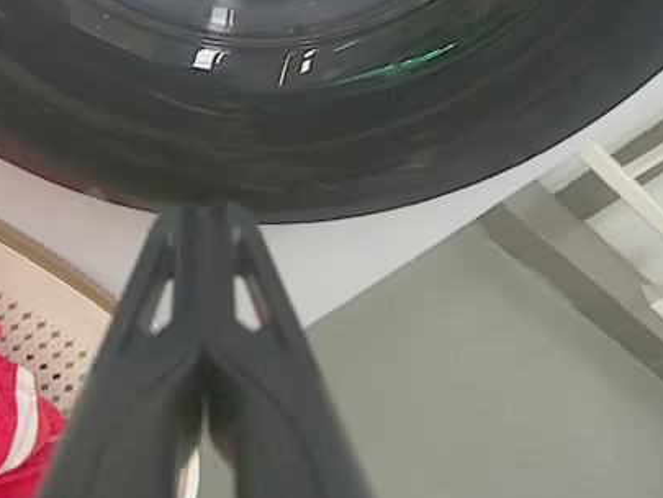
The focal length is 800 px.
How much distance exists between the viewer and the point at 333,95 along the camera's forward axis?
443 mm

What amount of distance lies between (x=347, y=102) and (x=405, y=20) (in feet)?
0.18

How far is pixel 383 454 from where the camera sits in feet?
3.38

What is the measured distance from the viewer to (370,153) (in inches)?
17.34

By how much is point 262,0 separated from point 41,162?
0.16m

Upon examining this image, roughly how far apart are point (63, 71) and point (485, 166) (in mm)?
233

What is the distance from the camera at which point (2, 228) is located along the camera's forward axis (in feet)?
1.64

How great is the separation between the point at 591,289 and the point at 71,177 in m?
1.51

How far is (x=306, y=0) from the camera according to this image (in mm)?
436

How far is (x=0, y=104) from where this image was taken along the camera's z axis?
0.42m

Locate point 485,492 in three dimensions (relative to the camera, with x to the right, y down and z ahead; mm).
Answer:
(210, 339, 1213)

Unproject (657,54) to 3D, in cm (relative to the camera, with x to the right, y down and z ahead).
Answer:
(15.2, -9.2, 39.4)

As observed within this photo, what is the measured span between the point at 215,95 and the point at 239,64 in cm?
2.3

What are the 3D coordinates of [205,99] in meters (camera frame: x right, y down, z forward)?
(-0.070, -0.084, 0.439)

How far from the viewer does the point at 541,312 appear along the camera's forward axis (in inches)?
66.66

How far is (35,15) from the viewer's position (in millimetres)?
408

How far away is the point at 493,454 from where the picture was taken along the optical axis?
1.28 meters

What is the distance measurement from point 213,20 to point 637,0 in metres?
0.21
